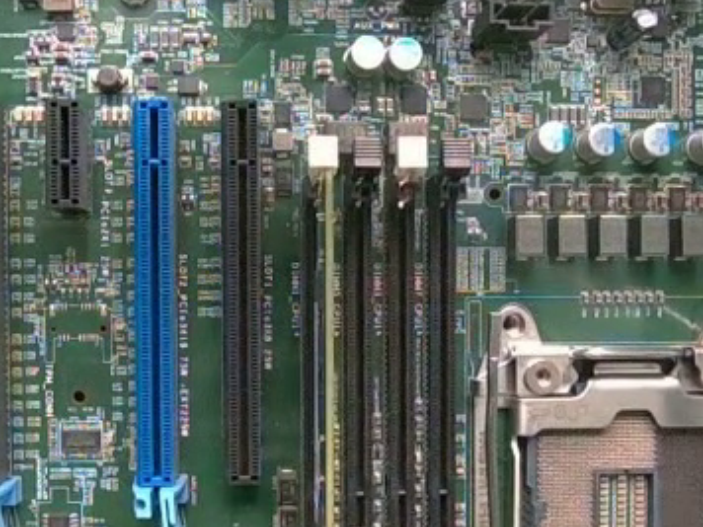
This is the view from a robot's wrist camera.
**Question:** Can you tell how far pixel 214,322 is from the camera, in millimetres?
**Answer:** Depth: 191 mm.

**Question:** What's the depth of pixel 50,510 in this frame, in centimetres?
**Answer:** About 18 cm from the camera.

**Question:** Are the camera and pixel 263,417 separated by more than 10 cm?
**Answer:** Yes.

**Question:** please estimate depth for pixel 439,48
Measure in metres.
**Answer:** 0.20 m from the camera.

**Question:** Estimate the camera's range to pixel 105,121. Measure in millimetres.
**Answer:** 189 mm, roughly.

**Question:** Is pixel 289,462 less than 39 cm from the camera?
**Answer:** Yes.

